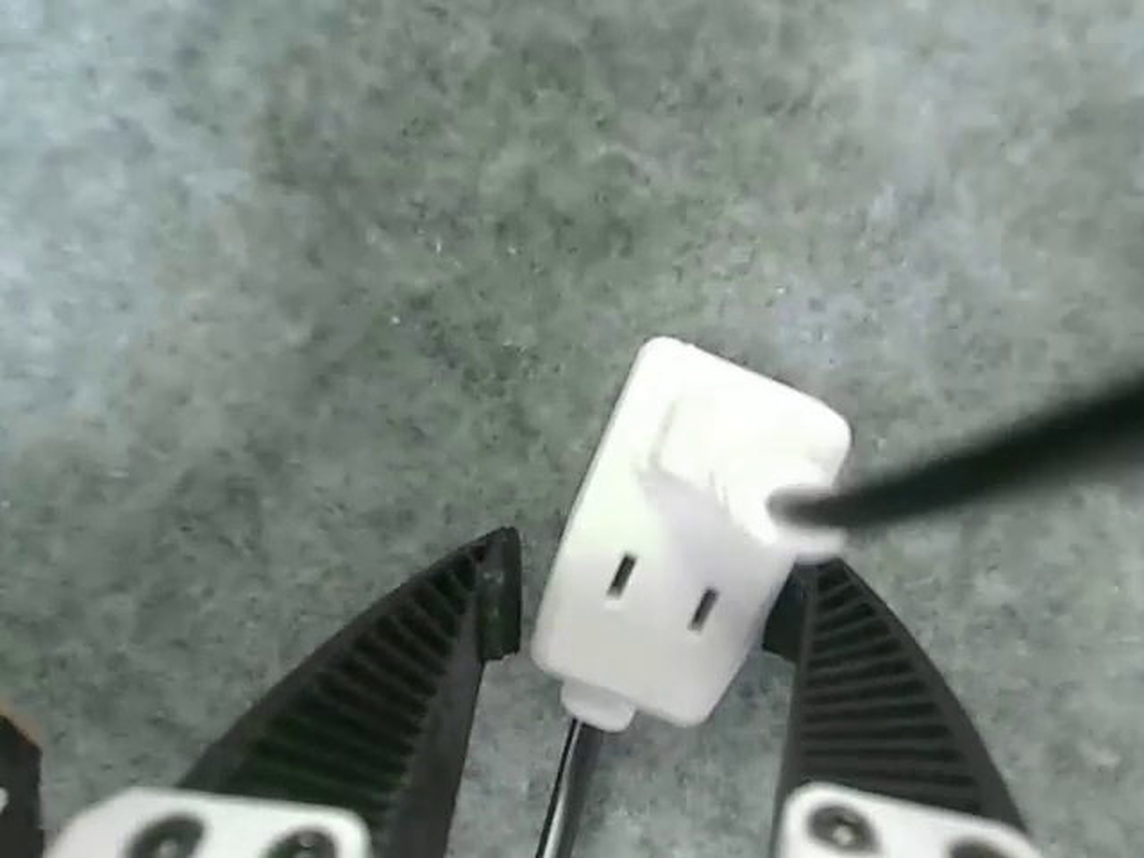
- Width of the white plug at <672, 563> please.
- 0.031m.
